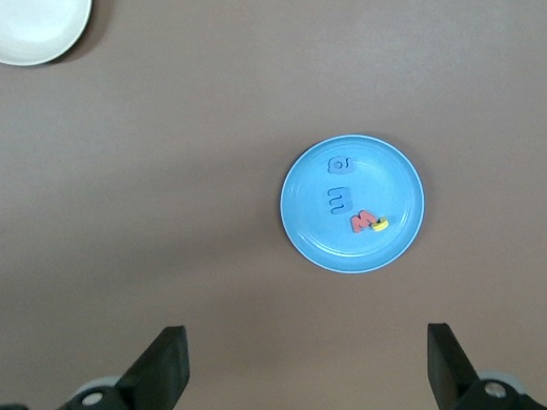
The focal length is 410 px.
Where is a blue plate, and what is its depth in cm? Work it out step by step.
Location: (352, 196)
Endpoints: (281, 203), (423, 203)
Span in the image = 423 - 281 = 142 px
True span: about 19.7 cm
Depth = focal length * true span / span in the image = 410 * 19.7 / 142 = 56.9 cm
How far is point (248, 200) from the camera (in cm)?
58.3
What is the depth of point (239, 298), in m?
0.615
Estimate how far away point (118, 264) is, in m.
0.603
